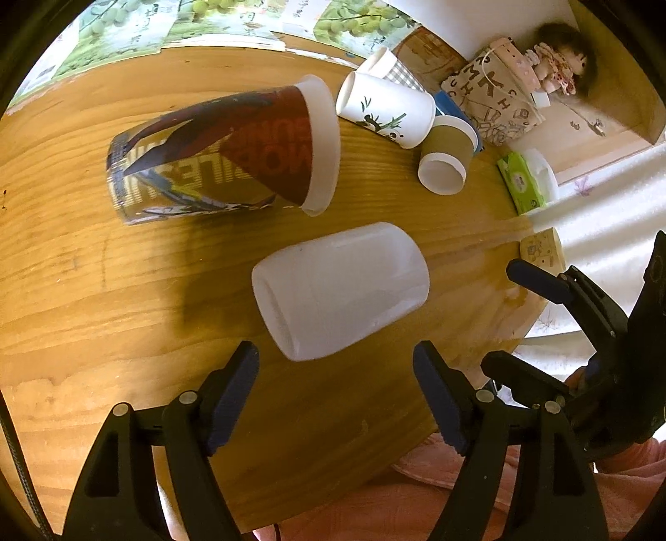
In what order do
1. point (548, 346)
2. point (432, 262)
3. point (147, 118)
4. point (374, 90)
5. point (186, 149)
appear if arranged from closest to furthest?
point (186, 149), point (147, 118), point (374, 90), point (432, 262), point (548, 346)

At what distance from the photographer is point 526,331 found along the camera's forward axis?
34.4cm

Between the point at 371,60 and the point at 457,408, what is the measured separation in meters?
0.346

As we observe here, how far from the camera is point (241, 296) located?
0.486 ft

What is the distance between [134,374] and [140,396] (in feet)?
0.044

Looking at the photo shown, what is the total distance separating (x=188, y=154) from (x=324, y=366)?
14.8 cm

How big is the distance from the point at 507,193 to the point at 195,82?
1.829 feet

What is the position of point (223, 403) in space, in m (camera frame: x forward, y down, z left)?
(0.071, 0.041, 0.036)

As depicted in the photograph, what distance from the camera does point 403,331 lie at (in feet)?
0.669

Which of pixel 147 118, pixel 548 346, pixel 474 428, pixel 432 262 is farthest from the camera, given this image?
pixel 548 346

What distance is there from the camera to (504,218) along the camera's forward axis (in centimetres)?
37.6

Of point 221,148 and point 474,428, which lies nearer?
point 474,428

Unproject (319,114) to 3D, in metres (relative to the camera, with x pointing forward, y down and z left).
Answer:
(0.101, -0.076, 0.007)

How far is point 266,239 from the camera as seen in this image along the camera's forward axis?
16.3 cm

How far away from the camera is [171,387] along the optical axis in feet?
0.379

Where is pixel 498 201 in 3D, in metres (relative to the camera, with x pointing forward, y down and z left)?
(0.381, -0.140, -0.300)

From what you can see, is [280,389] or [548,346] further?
[548,346]

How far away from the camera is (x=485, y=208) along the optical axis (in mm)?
339

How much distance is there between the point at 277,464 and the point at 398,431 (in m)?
0.103

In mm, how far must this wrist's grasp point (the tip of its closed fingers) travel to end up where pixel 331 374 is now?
46

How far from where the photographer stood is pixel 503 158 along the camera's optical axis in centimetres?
41.1

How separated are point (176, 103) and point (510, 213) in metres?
0.545

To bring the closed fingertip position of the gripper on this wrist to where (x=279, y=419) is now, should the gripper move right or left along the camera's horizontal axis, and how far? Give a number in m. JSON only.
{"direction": "left", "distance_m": 0.034}

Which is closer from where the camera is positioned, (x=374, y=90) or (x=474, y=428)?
(x=474, y=428)

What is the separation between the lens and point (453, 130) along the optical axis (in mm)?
227

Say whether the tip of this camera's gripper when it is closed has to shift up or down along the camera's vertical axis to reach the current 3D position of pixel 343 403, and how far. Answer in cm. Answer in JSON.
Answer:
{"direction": "down", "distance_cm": 5.3}

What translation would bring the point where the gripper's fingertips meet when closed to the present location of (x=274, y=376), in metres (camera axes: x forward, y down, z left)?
(0.017, 0.026, 0.036)
